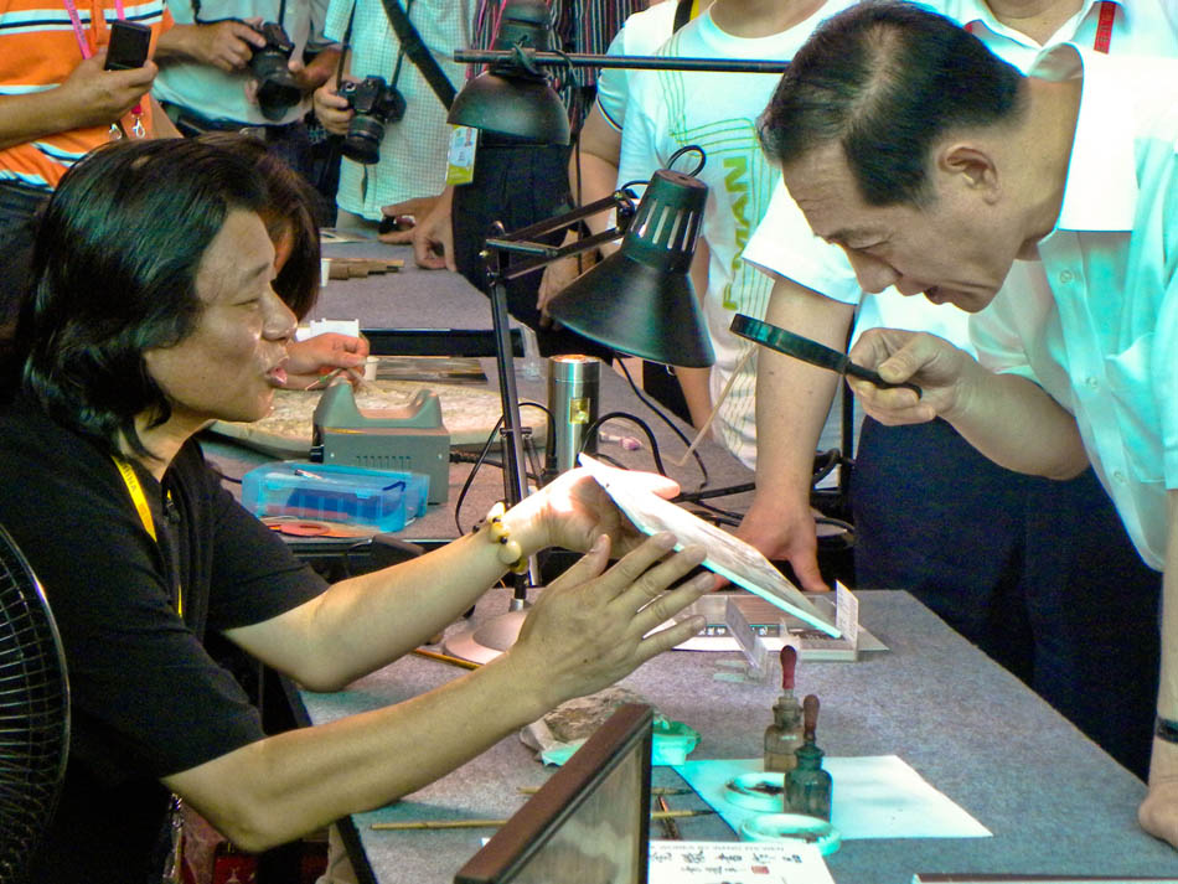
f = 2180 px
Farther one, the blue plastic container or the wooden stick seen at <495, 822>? blue plastic container
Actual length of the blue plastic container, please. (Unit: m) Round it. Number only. 0.2
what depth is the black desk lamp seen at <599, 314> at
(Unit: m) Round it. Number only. 1.9
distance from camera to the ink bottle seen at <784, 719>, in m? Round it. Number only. 1.7
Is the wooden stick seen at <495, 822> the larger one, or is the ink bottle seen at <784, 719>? wooden stick
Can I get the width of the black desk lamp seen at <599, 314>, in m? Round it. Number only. 0.2
